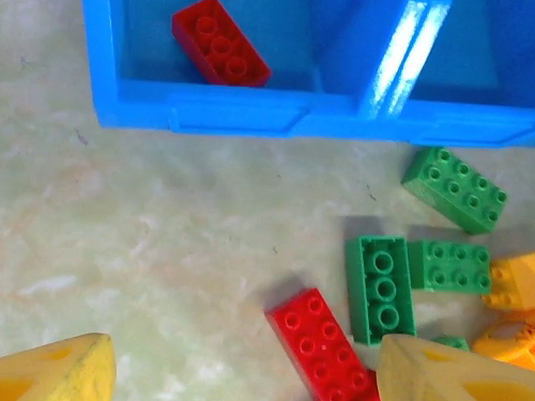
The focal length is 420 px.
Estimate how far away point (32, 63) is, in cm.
26.1
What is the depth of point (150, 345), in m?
0.24
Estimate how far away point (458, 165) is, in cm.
27.9
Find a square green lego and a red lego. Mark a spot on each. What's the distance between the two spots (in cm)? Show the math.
Square green lego: at (377, 267), depth ≈ 25.2 cm
Red lego: at (223, 54), depth ≈ 25.9 cm
Offset in the image plane ≈ 16.0 cm
Depth offset = 25.9 − 25.2 = 0.7 cm
Total distance = √(offset in the image plane² + depth offset²) = √(16.0² + 0.7²) = 16.0 cm
